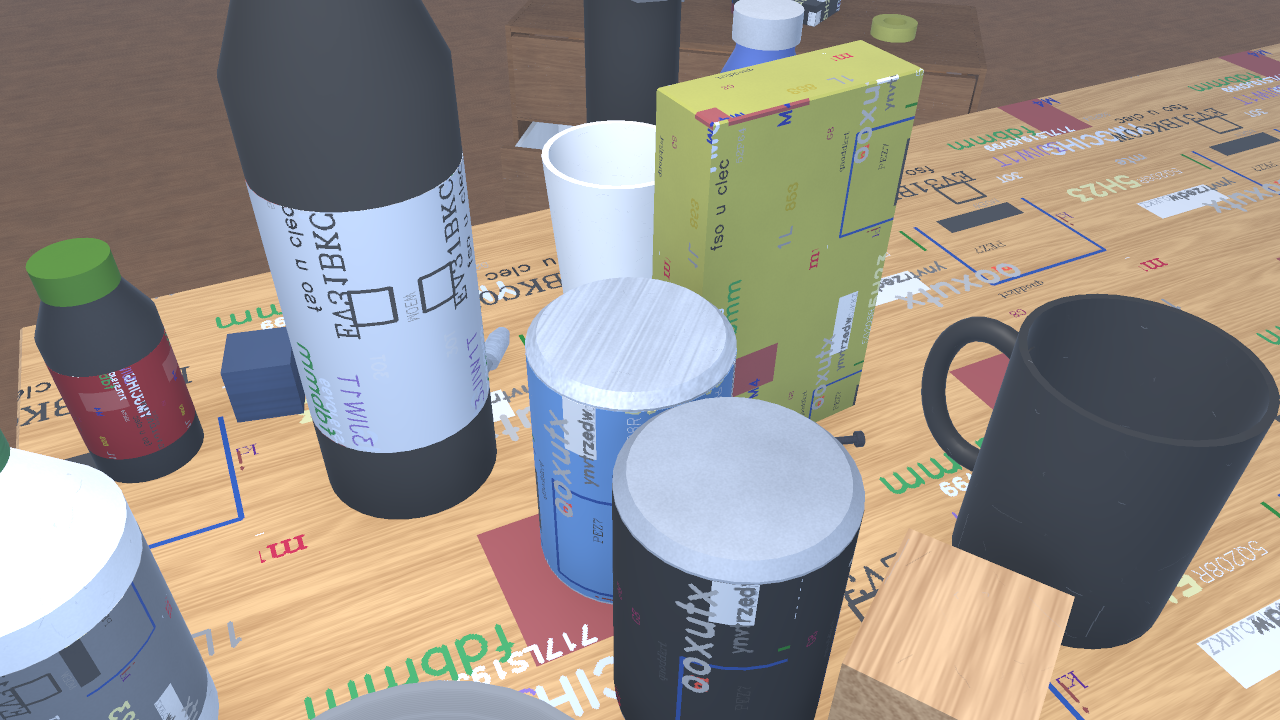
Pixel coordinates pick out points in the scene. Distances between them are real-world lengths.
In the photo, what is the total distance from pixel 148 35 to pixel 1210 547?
356.4cm

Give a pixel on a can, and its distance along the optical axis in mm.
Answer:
(729, 561), 250 mm

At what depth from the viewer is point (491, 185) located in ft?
7.853

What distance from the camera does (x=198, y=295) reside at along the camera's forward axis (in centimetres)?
53.0

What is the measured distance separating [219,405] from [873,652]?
0.328m

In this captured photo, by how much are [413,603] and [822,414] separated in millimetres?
207

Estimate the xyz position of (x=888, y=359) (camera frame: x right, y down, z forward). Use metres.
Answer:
(0.130, 0.000, 0.493)

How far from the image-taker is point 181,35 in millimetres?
3180

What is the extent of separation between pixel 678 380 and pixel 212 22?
11.594 ft

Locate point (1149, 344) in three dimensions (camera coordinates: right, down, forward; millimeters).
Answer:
(194, -6, 358)

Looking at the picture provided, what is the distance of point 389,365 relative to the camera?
35.1 cm

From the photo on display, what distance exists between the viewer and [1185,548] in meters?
0.326

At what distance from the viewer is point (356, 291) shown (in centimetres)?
32.9

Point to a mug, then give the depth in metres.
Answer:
[1095,473], 0.308 metres

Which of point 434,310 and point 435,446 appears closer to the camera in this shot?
point 434,310

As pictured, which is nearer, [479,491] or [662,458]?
[662,458]

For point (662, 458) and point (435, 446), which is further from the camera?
point (435, 446)

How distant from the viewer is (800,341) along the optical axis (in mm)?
410

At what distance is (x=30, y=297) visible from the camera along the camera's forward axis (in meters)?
1.990
